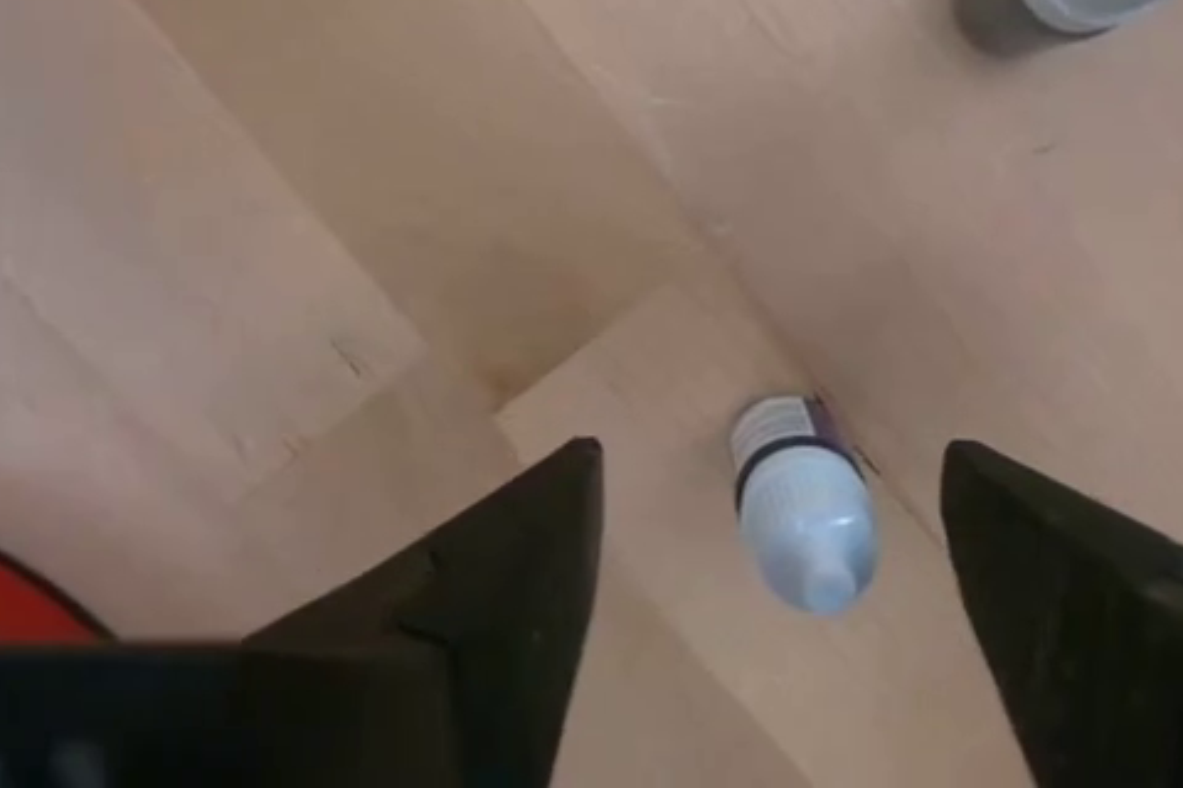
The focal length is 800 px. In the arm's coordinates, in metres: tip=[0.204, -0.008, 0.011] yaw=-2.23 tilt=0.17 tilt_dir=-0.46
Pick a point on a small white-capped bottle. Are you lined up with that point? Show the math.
Small white-capped bottle: pixel (804, 506)
Where the gripper would land: (789, 480)
Error right in the image ≈ 0.001 m
Error up in the image ≈ 0.002 m
Image right, in the arm's axes = (cos(yaw), sin(yaw)) = (cos(-2.23), sin(-2.23)) = (-0.612, -0.790)
Image up, in the arm's axes = (-sin(yaw), cos(yaw)) = (0.790, -0.612)
Move = error right * image right + error up * image up = 0.001 * (-0.612, -0.790) + 0.002 * (0.790, -0.612) = (0.001, -0.002) m
Target = tip + move = (0.204, -0.008) + (0.001, -0.002) = (0.205, -0.010) m
Distance to move = sqrt(0.001^2 + (-0.002)^2) = 0.002 m
Lined up (within 0.02 m)? 0.002 < 0.02, so yes
